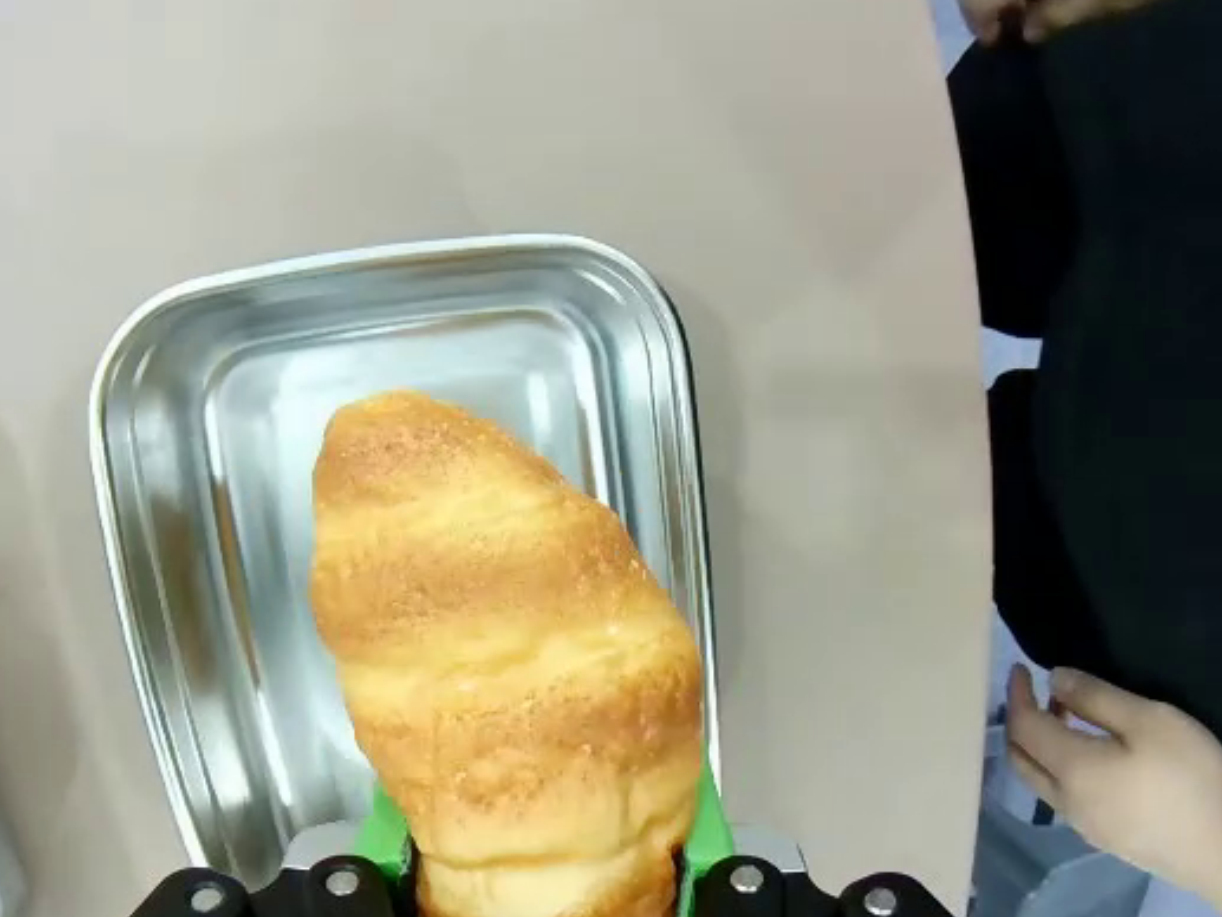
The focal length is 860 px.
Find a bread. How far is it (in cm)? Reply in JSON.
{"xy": [497, 655], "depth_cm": 10.6}
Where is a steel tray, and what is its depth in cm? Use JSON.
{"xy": [166, 561], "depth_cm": 18.5}
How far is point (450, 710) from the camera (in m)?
0.10
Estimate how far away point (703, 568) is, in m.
0.18
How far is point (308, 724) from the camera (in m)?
0.23
